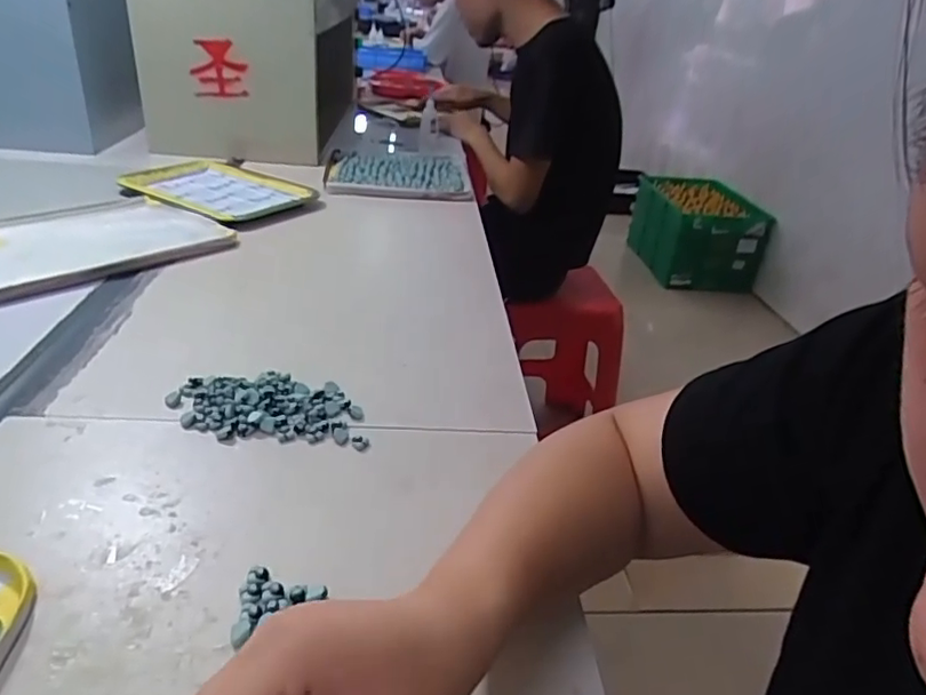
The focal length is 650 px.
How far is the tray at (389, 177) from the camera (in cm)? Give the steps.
Edges: (326, 171), (469, 178)
Actual span ≈ 25.3 cm
Span in the image = √((469 − 326)² + (178 − 171)²) = 143 px
Distance = focal length × actual span ÷ span in the image = 650 × 25.3 ÷ 143 = 115.0 cm
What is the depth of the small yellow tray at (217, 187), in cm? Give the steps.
Edges: (118, 179), (317, 197)
Actual span ≈ 29.6 cm
Span in the image = √((317 − 118)² + (197 − 179)²) = 200 px
Distance = focal length × actual span ÷ span in the image = 650 × 29.6 ÷ 200 = 96.2 cm
